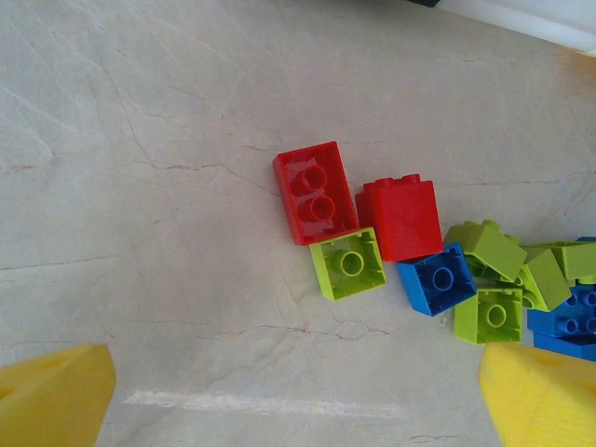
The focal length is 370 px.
If the image centre were the origin and the x-axis pointed right, would the blue brick near (436,278)'s x value be positive or negative?
=> positive
Would the blue brick near (436,278) be in the half of this photo touching the neighbouring image if the neighbour went on the right?
=> yes
